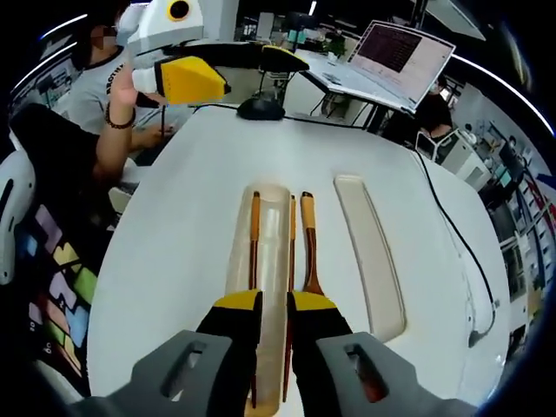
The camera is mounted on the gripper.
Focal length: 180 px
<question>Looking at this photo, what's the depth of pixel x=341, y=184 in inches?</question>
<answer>10.4 inches.</answer>
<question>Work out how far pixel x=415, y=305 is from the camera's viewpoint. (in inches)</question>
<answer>6.4 inches.</answer>
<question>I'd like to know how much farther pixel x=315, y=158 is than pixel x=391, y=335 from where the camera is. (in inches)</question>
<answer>6.1 inches.</answer>
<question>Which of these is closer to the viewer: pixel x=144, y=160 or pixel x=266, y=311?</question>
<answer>Pixel x=266, y=311.</answer>
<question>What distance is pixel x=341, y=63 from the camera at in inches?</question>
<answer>19.2 inches.</answer>
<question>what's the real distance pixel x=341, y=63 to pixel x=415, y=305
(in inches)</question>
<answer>29.1 inches.</answer>
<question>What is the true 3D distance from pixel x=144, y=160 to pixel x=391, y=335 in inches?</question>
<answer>25.6 inches.</answer>
